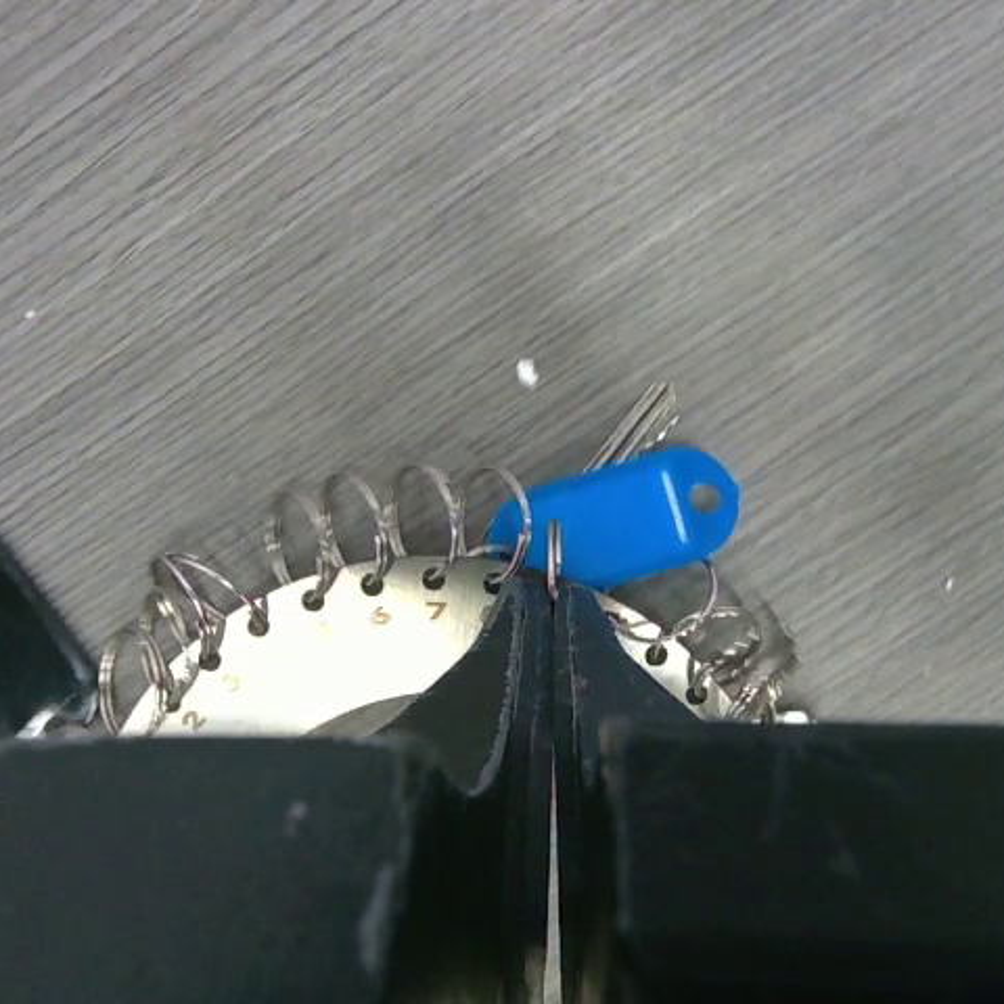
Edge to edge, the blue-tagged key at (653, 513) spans 2.1 cm.
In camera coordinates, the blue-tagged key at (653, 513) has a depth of 15.1 cm.
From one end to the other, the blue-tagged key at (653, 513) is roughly 4.2 cm.
